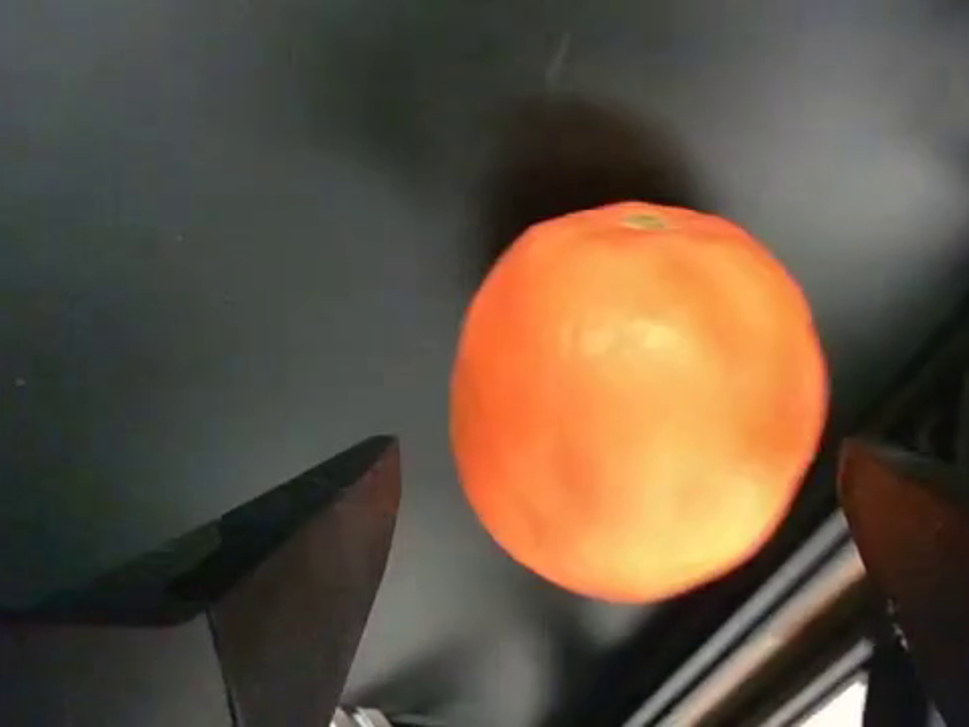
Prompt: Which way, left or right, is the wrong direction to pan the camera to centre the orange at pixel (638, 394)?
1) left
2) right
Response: 1

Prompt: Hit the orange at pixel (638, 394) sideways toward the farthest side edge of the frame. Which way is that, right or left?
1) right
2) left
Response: 2

